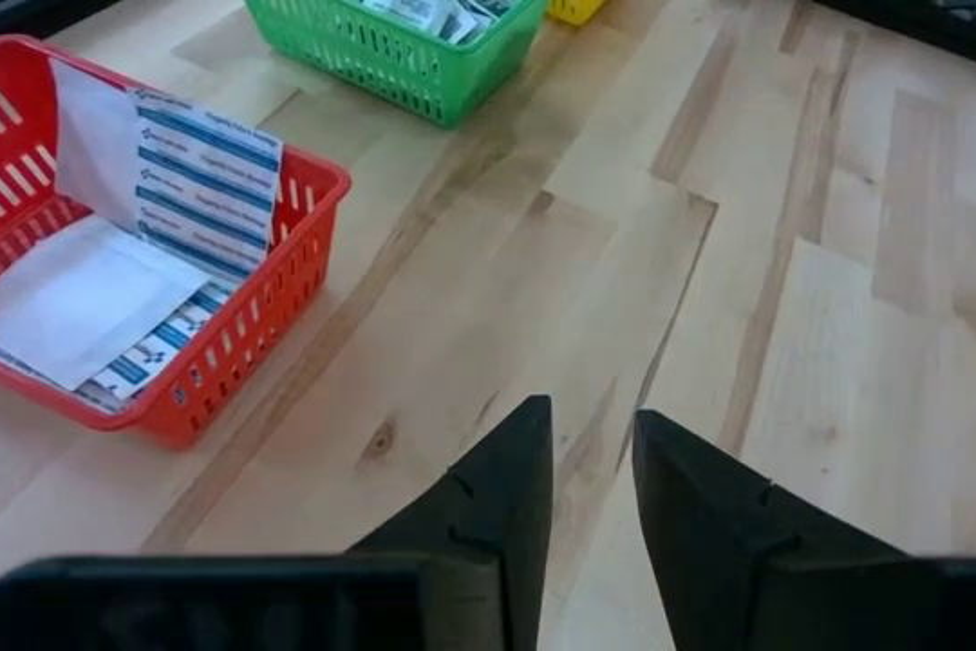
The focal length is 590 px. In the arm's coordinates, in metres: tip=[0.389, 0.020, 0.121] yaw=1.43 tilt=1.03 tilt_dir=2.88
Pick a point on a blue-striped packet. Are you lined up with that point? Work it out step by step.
Blue-striped packet: pixel (123, 378)
Spot straight below the gripper: (505, 589)
Offset right in the picture ≈ -0.134 m
Offset up in the picture ≈ 0.056 m
Picture right, in the arm's axes = (cos(yaw), sin(yaw)) = (cos(1.43), sin(1.43)) = (0.140, 0.990)
Picture up, in the arm's axes = (-sin(yaw), cos(yaw)) = (-0.990, 0.140)
Move = offset right * picture right + offset up * picture up = -0.134 * (0.140, 0.990) + 0.056 * (-0.990, 0.140) = (-0.074, -0.125) m
New position = tip + move = (0.389, 0.020) + (-0.074, -0.125) = (0.315, -0.105) m
Distance to move = sqrt((-0.074)^2 + (-0.125)^2) = 0.145 m
Lined up (within 0.02 m)? 0.145 >= 0.02, so no
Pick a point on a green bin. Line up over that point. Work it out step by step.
Green bin: pixel (425, 73)
Spot straight below the gripper: (505, 589)
Offset right in the picture ≈ -0.055 m
Offset up in the picture ≈ 0.224 m
Picture right, in the arm's axes = (cos(yaw), sin(yaw)) = (cos(1.43), sin(1.43)) = (0.140, 0.990)
Picture up, in the arm's axes = (-sin(yaw), cos(yaw)) = (-0.990, 0.140)
Move = offset right * picture right + offset up * picture up = -0.055 * (0.140, 0.990) + 0.224 * (-0.990, 0.140) = (-0.229, -0.023) m
New position = tip + move = (0.389, 0.020) + (-0.229, -0.023) = (0.160, -0.003) m
Distance to move = sqrt((-0.229)^2 + (-0.023)^2) = 0.230 m
Lined up before the move (within 0.02 m)? 0.230 >= 0.02, so no
